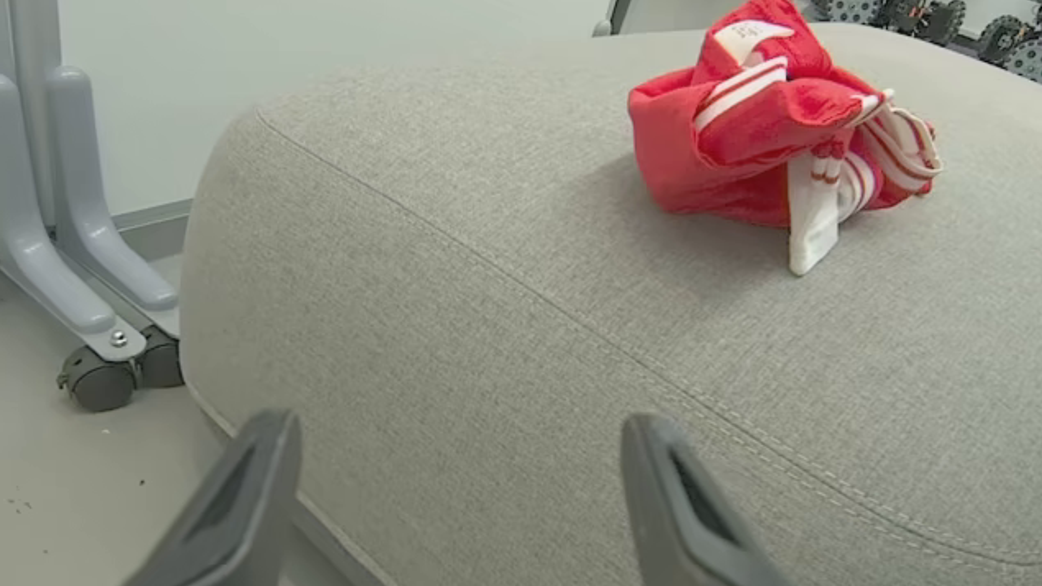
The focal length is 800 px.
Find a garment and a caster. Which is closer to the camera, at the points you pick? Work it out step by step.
Garment: at (775, 146), depth ≈ 32.2 cm
Caster: at (97, 381), depth ≈ 70.4 cm
Comparison: 32.2 < 70.4
Answer: garment
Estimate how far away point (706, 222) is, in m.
0.42
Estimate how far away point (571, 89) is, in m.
0.54
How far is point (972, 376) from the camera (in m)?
0.35
